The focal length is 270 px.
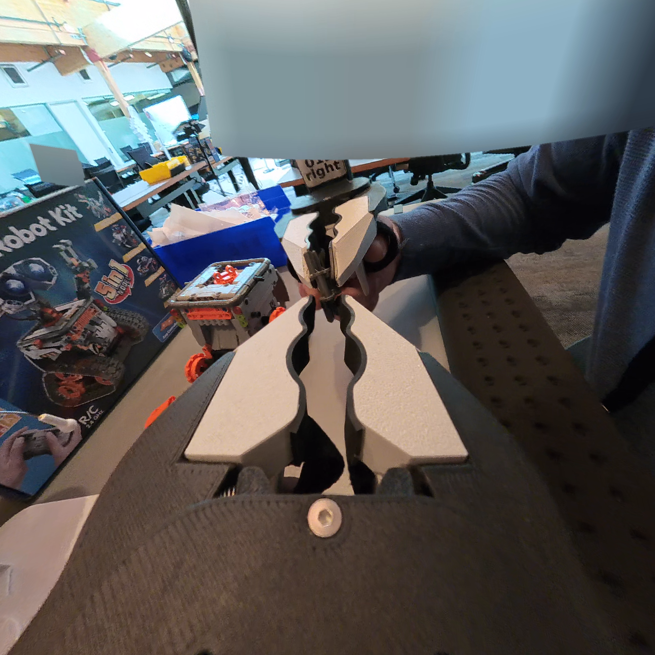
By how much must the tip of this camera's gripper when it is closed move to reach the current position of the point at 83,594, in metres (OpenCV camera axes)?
(-0.039, 0.058, -0.108)

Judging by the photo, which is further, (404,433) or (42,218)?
(42,218)

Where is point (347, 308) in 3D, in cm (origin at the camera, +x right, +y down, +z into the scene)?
(0.9, -0.8, 12.0)

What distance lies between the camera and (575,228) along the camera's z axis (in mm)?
324

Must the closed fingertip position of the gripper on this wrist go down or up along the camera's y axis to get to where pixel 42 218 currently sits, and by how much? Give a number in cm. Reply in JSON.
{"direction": "up", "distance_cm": 10.8}

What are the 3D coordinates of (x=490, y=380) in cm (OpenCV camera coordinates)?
(14.4, 4.7, 24.3)

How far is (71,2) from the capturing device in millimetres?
4454

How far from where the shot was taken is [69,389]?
0.32 meters

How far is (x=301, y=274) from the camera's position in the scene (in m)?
0.15

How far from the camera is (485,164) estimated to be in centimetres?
242.5

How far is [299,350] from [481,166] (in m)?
3.08

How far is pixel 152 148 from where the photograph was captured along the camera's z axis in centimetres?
493.4

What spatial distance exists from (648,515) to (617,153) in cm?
27.7

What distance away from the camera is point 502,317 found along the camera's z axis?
0.952 feet

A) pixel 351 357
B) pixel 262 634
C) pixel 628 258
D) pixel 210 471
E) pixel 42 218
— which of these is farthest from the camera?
pixel 42 218

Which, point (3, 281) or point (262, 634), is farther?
point (3, 281)

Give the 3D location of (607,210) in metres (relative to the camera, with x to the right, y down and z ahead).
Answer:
(0.293, -0.122, 0.287)

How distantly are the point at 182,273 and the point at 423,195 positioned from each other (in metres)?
2.22

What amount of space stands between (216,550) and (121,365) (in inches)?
16.63

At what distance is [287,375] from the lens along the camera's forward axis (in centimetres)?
8.5

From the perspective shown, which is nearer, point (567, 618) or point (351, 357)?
point (567, 618)

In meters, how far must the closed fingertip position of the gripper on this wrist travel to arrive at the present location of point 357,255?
0.03

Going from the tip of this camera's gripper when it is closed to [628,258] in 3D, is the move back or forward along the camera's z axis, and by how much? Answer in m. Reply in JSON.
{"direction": "forward", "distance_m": 0.052}

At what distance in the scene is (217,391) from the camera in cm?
8.0

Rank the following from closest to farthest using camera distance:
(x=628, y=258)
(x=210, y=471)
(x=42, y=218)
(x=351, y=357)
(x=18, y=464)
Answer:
1. (x=210, y=471)
2. (x=351, y=357)
3. (x=628, y=258)
4. (x=18, y=464)
5. (x=42, y=218)

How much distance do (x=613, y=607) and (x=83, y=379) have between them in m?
0.49

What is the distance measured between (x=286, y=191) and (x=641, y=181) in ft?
7.47
